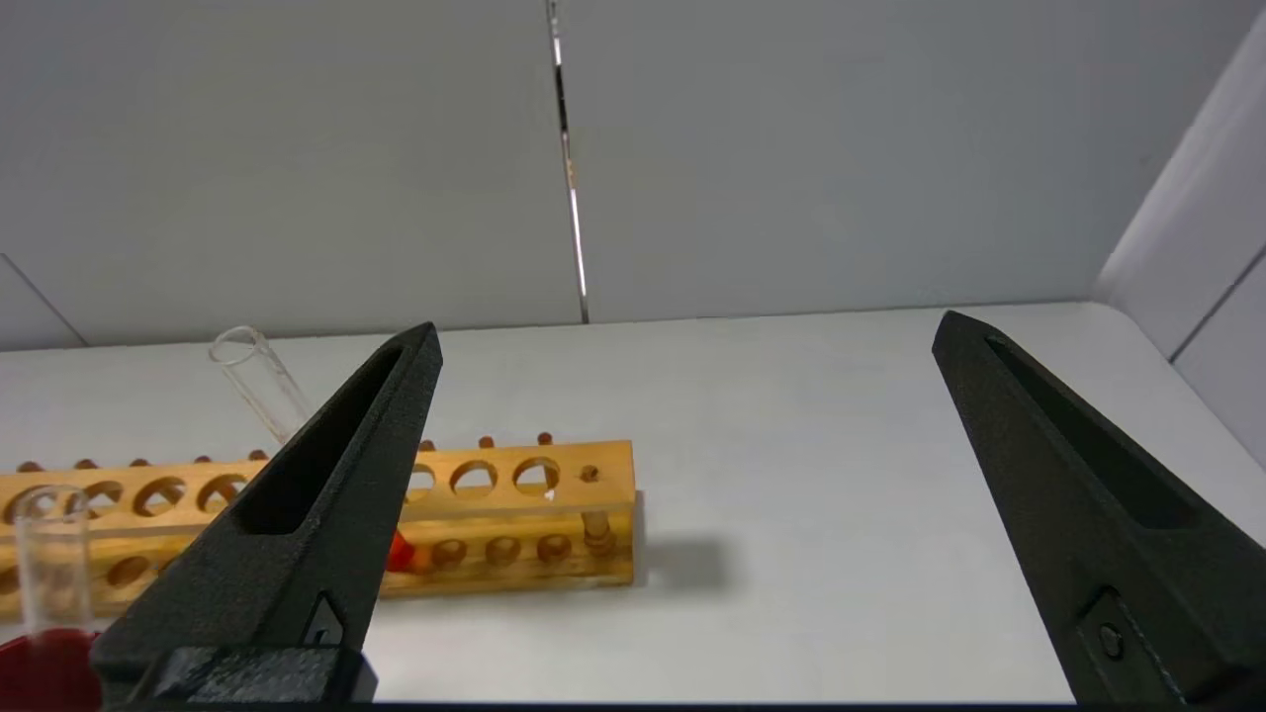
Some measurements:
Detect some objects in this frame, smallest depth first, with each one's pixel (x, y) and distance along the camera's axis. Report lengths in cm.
1. clear glass test tube: [50, 522]; 21.2 cm
2. clear glass test tube: [243, 354]; 23.0 cm
3. wooden test tube rack: [544, 515]; 37.1 cm

